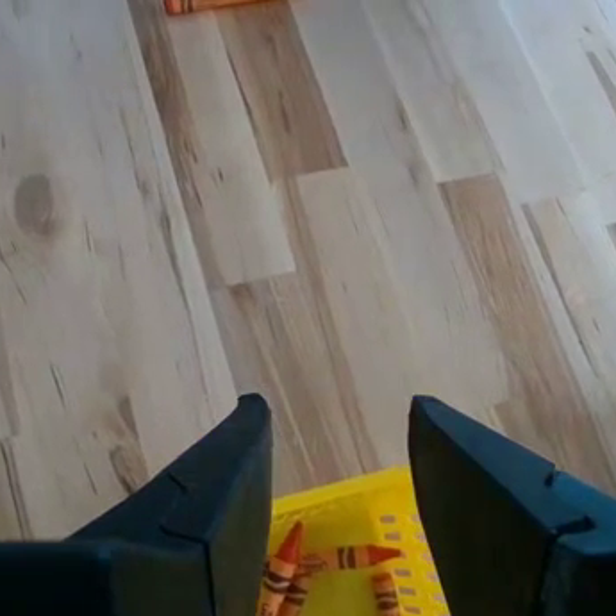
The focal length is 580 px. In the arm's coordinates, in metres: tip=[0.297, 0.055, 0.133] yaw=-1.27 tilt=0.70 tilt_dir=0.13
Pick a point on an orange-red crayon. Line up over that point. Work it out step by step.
Orange-red crayon: pixel (281, 563)
Going straight down, the gripper lands at: (269, 474)
Error right in the image ~ 0.003 m
Error up in the image ~ -0.033 m
Image right, in the arm's axes = (cos(yaw), sin(yaw)) = (cos(-1.27), sin(-1.27)) = (0.296, -0.955)
Image up, in the arm's axes = (-sin(yaw), cos(yaw)) = (0.955, 0.296)
Move = error right * image right + error up * image up = 0.003 * (0.296, -0.955) + (-0.033) * (0.955, 0.296) = (-0.031, -0.013) m
New position = tip + move = (0.297, 0.055) + (-0.031, -0.013) = (0.266, 0.042) m
Distance to move = sqrt((-0.031)**2 + (-0.013)**2) = 0.034 m
Lined up before moving (within 0.02 m)? 0.034 >= 0.02, so no
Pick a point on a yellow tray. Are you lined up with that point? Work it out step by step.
Yellow tray: pixel (349, 524)
Going straight down, the gripper lands at: (269, 474)
Error right in the image ~ 0.034 m
Error up in the image ~ -0.020 m
Image right, in the arm's axes = (cos(yaw), sin(yaw)) = (cos(-1.27), sin(-1.27)) = (0.296, -0.955)
Image up, in the arm's axes = (-sin(yaw), cos(yaw)) = (0.955, 0.296)
Move = error right * image right + error up * image up = 0.034 * (0.296, -0.955) + (-0.020) * (0.955, 0.296) = (-0.009, -0.038) m
New position = tip + move = (0.297, 0.055) + (-0.009, -0.038) = (0.288, 0.017) m
Distance to move = sqrt((-0.009)**2 + (-0.038)**2) = 0.039 m
Lined up (within 0.02 m)? 0.039 >= 0.02, so no
